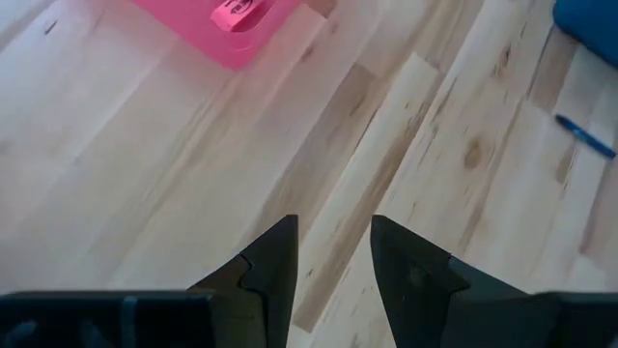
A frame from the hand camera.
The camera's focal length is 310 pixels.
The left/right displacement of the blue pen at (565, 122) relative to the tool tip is two hundred eighty-three millimetres right.
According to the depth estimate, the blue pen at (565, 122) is three hundred fifty-seven millimetres from the camera.
